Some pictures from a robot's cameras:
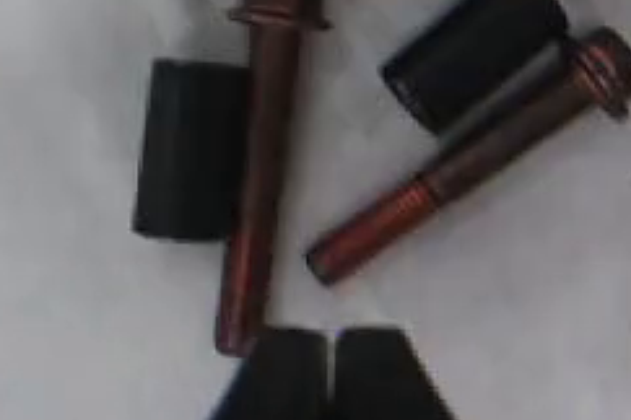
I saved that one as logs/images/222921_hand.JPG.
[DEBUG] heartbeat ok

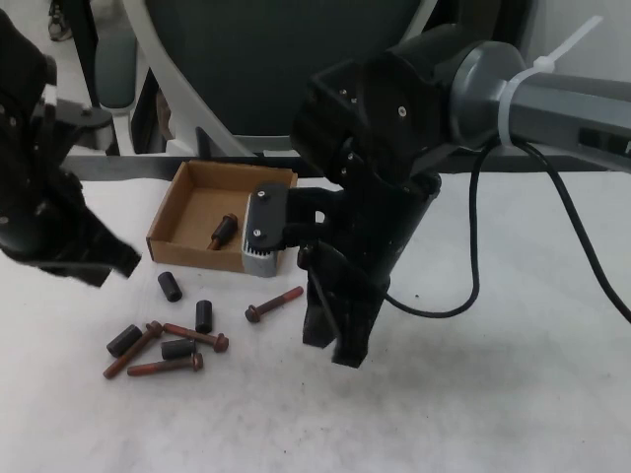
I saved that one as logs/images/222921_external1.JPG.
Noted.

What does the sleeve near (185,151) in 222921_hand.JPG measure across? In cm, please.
Approx. 1.9 cm.
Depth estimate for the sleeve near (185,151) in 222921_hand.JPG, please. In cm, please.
Approx. 23.4 cm.
